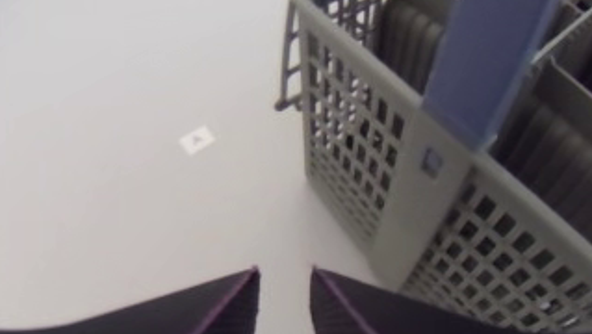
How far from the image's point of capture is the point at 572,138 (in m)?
0.127

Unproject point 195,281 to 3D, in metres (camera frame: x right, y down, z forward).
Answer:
(-0.049, 0.056, 0.198)

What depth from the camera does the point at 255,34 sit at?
301 mm

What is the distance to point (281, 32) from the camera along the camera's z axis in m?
0.301

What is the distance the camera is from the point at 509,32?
0.075 m

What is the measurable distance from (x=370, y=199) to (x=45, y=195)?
19.4 cm

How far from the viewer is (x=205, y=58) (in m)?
0.288

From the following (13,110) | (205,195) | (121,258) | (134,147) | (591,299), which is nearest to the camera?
(591,299)

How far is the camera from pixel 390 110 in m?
0.125

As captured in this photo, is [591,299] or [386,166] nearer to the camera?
[591,299]

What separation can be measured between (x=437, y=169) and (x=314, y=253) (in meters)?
0.102

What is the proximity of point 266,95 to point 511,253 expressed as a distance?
0.188m

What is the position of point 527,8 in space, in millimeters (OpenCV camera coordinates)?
(45, -31, 68)

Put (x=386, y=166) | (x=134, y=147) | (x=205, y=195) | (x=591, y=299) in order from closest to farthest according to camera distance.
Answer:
1. (x=591, y=299)
2. (x=386, y=166)
3. (x=205, y=195)
4. (x=134, y=147)

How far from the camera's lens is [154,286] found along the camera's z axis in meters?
0.197

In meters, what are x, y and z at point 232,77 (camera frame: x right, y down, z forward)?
(-0.042, -0.060, 0.276)

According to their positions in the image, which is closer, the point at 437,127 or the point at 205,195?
the point at 437,127

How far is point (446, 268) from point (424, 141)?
61 mm

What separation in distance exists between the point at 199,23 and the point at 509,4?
28.1 cm

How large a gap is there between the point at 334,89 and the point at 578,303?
4.25 inches

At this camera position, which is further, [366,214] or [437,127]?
[366,214]

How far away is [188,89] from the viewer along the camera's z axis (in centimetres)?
27.1

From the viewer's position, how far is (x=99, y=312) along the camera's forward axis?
0.188 m
